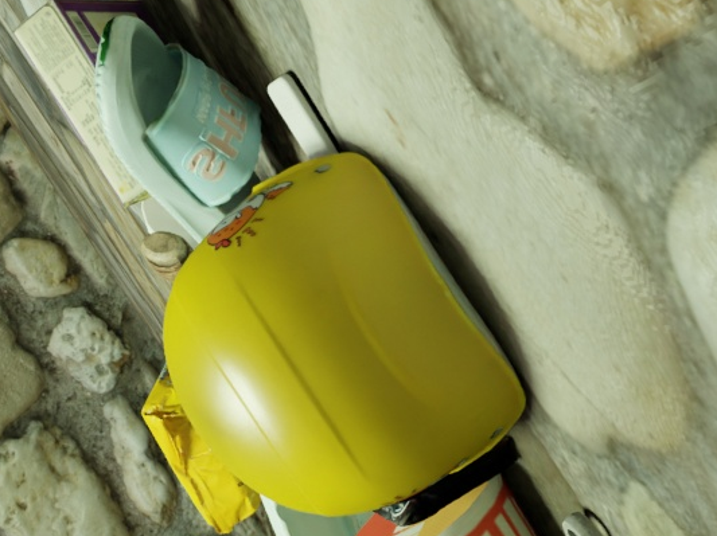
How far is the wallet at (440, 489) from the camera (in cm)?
81.7
